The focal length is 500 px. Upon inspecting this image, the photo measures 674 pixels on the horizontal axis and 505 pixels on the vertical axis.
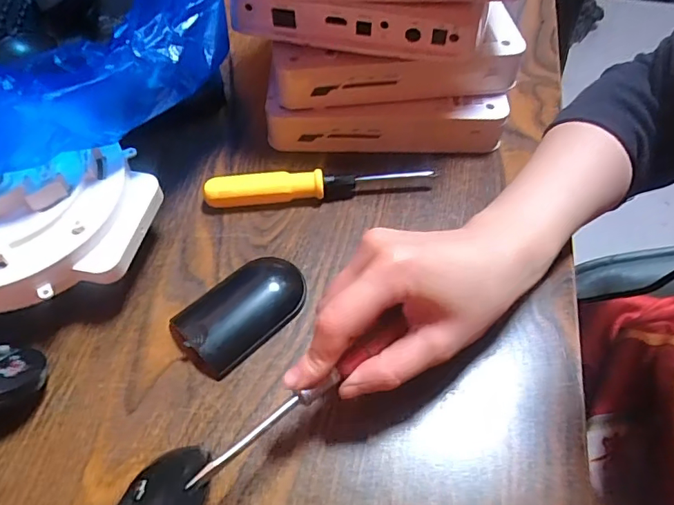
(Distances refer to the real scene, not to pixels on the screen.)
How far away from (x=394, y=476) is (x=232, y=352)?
0.111 meters

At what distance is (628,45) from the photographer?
4.917 feet

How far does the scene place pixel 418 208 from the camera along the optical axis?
1.153ft

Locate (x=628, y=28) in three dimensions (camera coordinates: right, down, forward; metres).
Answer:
(0.857, -0.660, 1.462)

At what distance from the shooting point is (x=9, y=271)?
260 mm

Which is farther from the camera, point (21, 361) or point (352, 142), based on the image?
point (352, 142)

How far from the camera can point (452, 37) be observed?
1.031 ft

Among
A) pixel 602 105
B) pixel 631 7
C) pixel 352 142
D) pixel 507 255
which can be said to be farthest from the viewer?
pixel 631 7

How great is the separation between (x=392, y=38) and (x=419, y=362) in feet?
0.700

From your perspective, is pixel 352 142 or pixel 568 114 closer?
pixel 568 114

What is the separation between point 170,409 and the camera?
0.902 feet

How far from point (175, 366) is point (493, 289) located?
182mm

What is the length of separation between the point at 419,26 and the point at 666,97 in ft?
0.514

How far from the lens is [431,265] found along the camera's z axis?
221 millimetres

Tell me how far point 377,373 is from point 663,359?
309mm

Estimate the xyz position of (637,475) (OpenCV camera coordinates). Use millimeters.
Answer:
(225, 167, 371)

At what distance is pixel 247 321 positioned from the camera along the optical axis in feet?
0.972

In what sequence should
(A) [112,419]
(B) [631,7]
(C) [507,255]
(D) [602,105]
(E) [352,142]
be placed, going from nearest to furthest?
(C) [507,255]
(A) [112,419]
(D) [602,105]
(E) [352,142]
(B) [631,7]

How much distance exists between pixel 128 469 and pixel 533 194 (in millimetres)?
265

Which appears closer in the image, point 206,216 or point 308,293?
point 308,293

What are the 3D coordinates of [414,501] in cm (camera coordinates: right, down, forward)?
(3.9, 12.5, 24.9)

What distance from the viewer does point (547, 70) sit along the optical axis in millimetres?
429

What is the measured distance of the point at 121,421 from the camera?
0.890 ft
